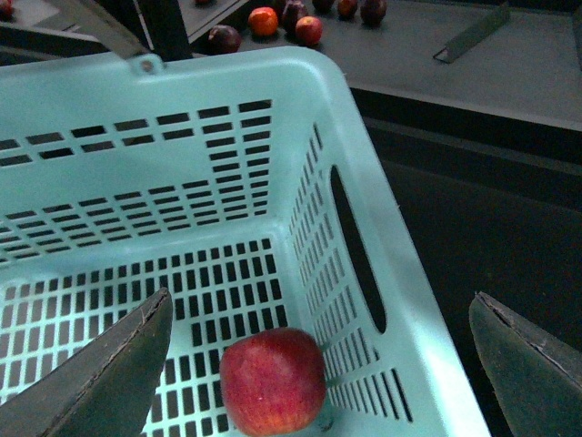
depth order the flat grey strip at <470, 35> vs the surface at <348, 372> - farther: the flat grey strip at <470, 35>
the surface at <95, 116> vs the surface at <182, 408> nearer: the surface at <95, 116>
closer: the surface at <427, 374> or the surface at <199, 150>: the surface at <427, 374>
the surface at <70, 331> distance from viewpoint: 33.7 cm
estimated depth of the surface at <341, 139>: 22.0 cm
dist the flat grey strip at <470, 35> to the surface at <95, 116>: 100.5 cm
